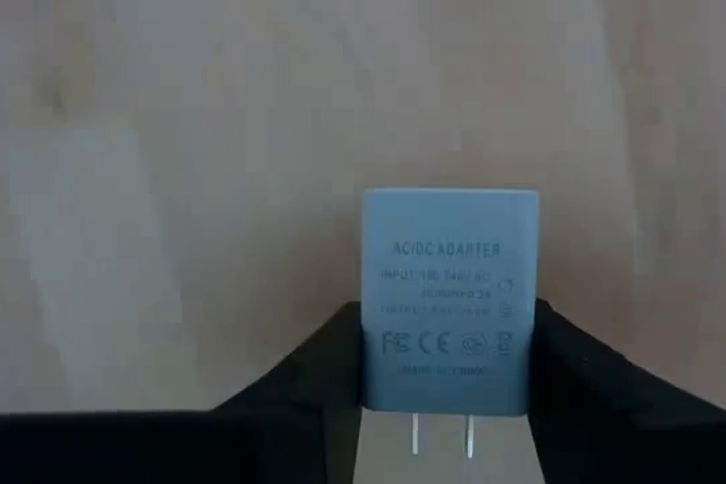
Jaw opening for the USB at [448, 257]? (Unit: cm) Answer: Close to 3.4 cm.
distance from camera to the USB at [448, 257]? (Unit: cm) Answer: 8.6 cm.
